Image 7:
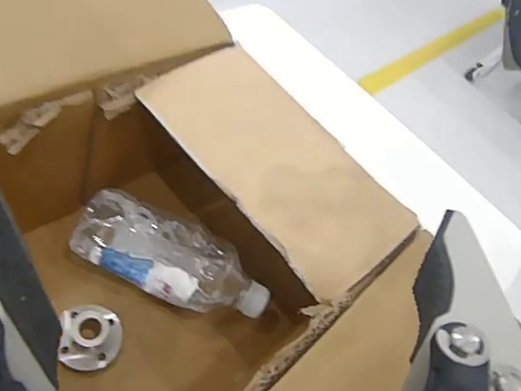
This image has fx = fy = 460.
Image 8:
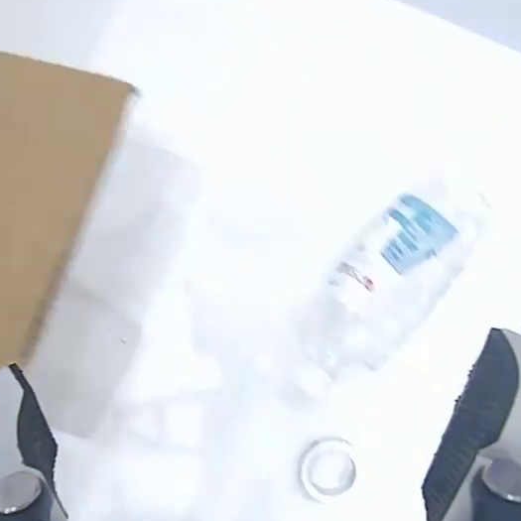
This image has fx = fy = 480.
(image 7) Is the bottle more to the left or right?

left

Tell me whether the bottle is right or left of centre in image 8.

right

